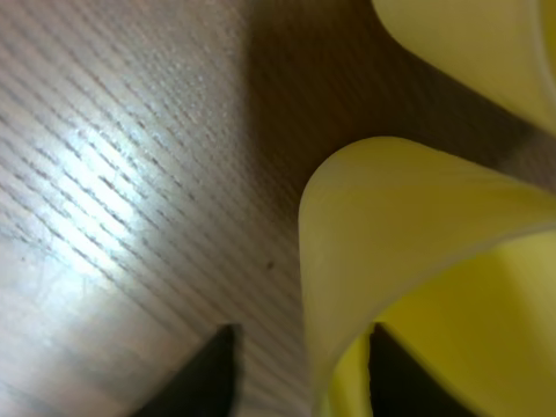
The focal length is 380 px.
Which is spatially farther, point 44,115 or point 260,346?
point 260,346

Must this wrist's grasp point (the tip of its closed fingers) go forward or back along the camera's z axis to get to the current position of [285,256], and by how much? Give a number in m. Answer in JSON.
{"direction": "forward", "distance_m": 0.058}

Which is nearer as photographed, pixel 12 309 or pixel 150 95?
pixel 150 95

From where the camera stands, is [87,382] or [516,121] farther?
[87,382]

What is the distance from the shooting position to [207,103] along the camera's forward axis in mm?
124

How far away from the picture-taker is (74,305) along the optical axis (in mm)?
152

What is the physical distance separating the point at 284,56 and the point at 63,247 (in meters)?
0.105

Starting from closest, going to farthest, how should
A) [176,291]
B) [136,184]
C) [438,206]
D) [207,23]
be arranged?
[438,206], [207,23], [136,184], [176,291]

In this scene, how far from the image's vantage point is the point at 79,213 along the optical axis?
0.136 metres

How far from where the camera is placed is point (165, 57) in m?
0.116

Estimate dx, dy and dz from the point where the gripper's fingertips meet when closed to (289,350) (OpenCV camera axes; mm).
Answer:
(2, 33, 82)

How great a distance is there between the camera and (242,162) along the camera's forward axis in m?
0.134

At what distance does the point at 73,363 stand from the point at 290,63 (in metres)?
0.154

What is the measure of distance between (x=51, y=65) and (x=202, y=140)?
4.8cm

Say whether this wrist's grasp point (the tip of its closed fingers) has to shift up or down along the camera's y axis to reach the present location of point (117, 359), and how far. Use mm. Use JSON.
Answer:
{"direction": "down", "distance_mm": 33}

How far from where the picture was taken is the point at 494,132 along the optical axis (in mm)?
139

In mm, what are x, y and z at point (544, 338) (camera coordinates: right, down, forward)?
(72, 35, 97)

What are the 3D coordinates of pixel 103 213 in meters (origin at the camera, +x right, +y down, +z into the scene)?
(-0.062, 0.002, 0.137)

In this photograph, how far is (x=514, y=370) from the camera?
0.101 metres

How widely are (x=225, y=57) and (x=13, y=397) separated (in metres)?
0.174

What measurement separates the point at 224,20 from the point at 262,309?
0.113 metres

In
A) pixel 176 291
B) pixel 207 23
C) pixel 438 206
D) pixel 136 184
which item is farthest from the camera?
pixel 176 291

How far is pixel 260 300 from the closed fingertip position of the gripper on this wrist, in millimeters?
68

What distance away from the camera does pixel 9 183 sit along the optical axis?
0.421ft

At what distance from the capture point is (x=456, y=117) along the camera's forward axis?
0.443 ft

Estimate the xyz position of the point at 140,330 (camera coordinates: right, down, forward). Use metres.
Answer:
(-0.058, 0.052, 0.162)

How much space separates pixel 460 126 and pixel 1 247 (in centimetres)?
17.3
